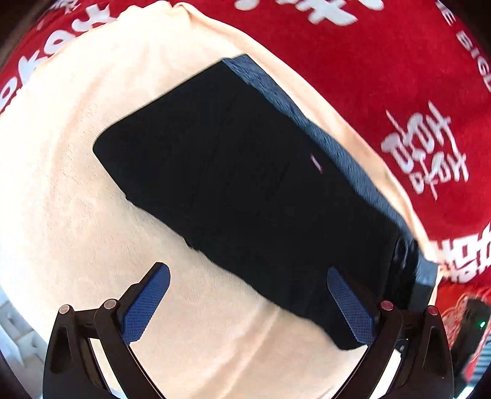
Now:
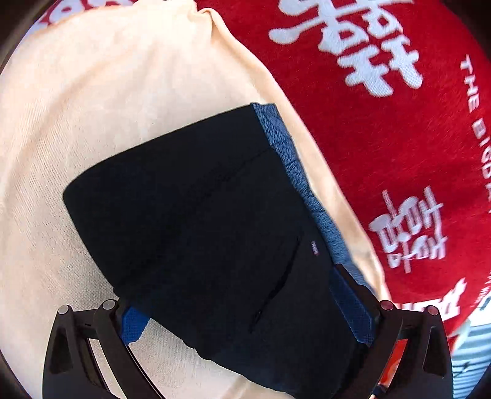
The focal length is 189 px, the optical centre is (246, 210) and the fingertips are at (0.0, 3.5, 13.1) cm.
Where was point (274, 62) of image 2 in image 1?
[248, 24]
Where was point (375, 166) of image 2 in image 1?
[369, 88]
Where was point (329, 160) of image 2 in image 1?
[322, 91]
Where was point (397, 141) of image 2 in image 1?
[382, 61]
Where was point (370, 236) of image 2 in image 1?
[384, 158]
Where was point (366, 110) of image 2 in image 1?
[338, 39]
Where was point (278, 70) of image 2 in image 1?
[254, 29]
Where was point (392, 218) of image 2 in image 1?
[402, 136]
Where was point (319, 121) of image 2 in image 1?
[300, 59]
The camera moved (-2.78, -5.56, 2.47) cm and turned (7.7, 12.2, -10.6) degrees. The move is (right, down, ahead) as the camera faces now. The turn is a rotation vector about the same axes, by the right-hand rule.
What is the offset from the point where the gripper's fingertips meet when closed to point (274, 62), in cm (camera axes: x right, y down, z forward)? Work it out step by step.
Same point in image 1: (248, 24)
Lens distortion: too large to triangulate
Estimated depth ≈ 18.7 cm
Right of the camera ≈ 3.7 cm
Down from the camera ≈ -19.3 cm
Offset = (right, down, depth) - fingertips = (3.7, -19.3, 18.7) - (0.0, 3.5, 13.1) = (3.7, -22.8, 5.6) cm
Between the fingers? no
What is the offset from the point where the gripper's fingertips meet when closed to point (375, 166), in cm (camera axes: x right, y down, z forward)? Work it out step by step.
Same point in image 1: (369, 88)
Lens distortion: too large to triangulate
Estimated depth ≈ 21.7 cm
Right of the camera ≈ 18.3 cm
Down from the camera ≈ -6.2 cm
Offset = (right, down, depth) - fingertips = (18.3, -6.2, 21.7) - (0.0, 3.5, 13.1) = (18.3, -9.7, 8.6) cm
Between the fingers? no
